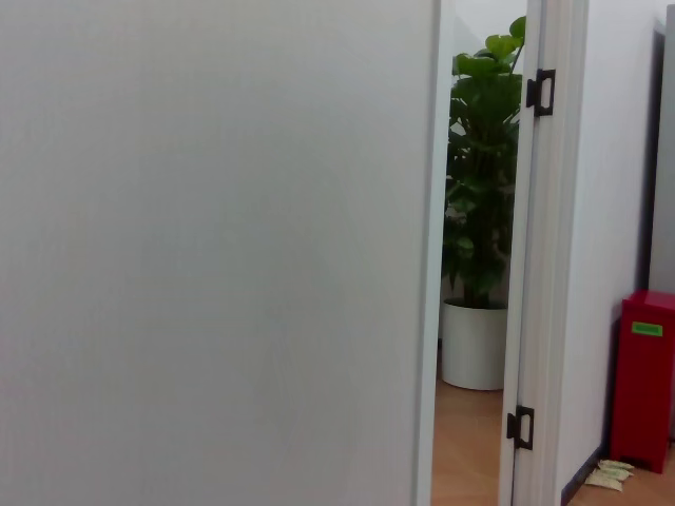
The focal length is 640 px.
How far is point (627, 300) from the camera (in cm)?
217.6
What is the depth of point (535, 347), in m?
1.720
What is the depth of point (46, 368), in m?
0.523
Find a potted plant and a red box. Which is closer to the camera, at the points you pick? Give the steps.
Potted plant: pixel (486, 90), depth ≈ 243.3 cm
Red box: pixel (643, 390), depth ≈ 214.5 cm
Compare the depths: 214.5 < 243.3
Closer: red box
